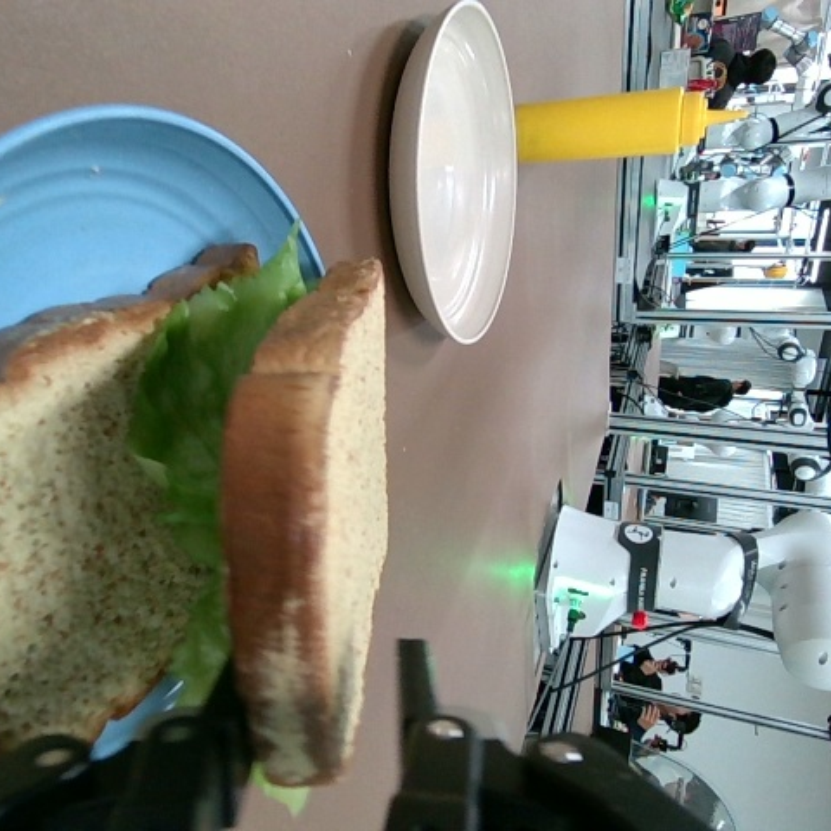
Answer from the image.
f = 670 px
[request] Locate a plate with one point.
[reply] (23, 193)
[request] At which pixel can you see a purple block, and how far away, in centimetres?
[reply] No purple block in view, so I can't say.
